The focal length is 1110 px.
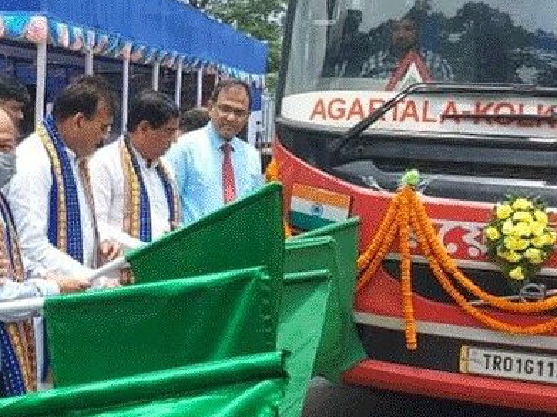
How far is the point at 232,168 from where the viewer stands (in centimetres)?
640

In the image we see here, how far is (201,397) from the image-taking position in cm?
156

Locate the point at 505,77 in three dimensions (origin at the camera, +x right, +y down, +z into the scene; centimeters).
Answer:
(91, -53, 463)

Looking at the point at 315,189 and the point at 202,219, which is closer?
the point at 202,219

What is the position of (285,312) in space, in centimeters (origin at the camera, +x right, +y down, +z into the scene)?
(2, 33, 354)

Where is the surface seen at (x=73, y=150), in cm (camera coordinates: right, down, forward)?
(-79, -23, 425)

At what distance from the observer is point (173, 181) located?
531 cm

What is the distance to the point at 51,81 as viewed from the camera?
57.5 feet

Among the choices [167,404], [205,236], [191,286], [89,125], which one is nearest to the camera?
[167,404]

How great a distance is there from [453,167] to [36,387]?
2.06 meters

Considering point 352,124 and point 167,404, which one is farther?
point 352,124

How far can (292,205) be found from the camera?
5022 mm

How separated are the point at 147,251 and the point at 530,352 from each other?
197 centimetres

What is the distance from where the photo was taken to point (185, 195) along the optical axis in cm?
629

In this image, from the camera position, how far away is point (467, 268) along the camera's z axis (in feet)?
14.8

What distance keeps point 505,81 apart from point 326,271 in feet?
4.41

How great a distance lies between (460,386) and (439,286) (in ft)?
1.34

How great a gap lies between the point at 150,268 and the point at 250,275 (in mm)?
760

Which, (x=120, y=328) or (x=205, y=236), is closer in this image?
(x=120, y=328)

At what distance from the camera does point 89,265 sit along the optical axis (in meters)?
4.21

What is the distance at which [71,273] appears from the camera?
3.60m

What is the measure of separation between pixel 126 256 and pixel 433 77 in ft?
6.52

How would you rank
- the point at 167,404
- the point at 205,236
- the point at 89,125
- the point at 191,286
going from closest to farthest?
the point at 167,404 < the point at 191,286 < the point at 205,236 < the point at 89,125
